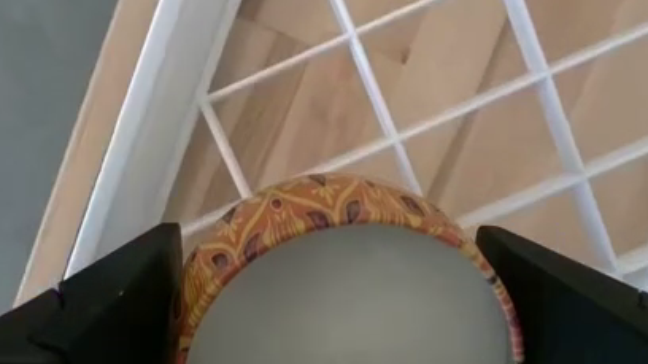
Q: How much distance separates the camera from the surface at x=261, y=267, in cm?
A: I'd estimate 7.8 centimeters.
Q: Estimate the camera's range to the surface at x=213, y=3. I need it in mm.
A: 229 millimeters, roughly.
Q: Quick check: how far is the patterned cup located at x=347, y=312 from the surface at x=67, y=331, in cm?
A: It comes to 3.8 centimeters.
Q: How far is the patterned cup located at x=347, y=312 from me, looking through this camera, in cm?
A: The patterned cup located at x=347, y=312 sits about 7.8 centimeters away.
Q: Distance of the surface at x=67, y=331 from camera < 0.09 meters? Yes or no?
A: Yes
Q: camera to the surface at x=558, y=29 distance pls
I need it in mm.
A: Depth: 252 millimeters.
